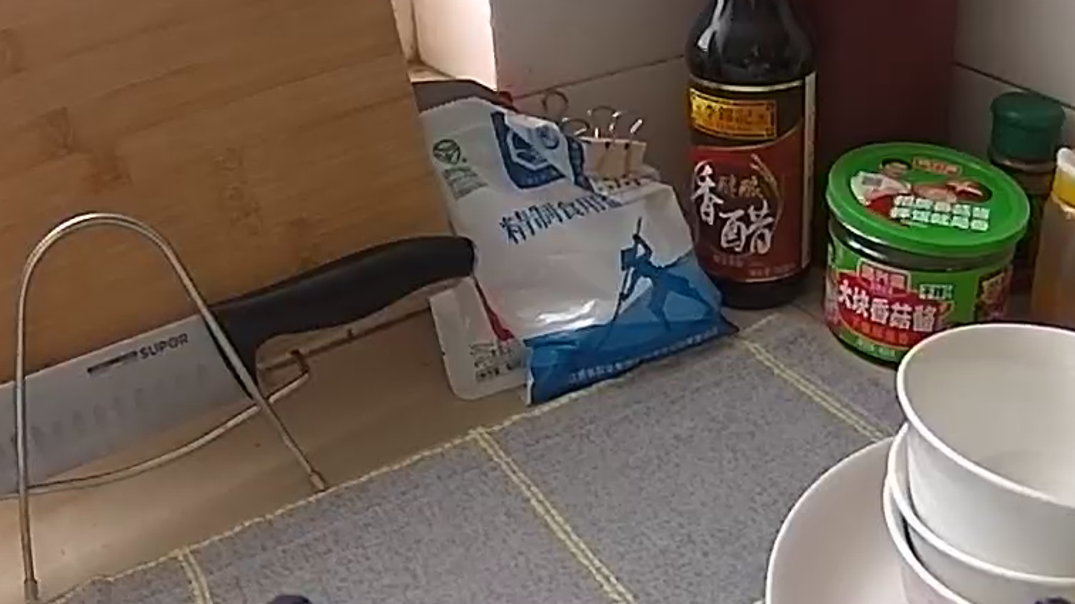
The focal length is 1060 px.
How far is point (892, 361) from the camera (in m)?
0.527
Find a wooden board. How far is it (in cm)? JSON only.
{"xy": [19, 84], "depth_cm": 37.0}
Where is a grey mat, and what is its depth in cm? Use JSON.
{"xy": [459, 583], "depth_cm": 41.3}
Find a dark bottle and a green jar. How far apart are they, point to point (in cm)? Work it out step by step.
Dark bottle: pixel (750, 84), depth ≈ 51.0 cm
Green jar: pixel (920, 255), depth ≈ 49.0 cm
Gap in the image plane ≈ 11.7 cm
Depth gap = 51.0 − 49.0 = 2.0 cm
Distance = √(gap in the image plane² + depth gap²) = √(11.7² + 2.0²) = 11.9 cm
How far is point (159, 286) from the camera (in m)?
0.416
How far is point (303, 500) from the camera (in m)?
0.453
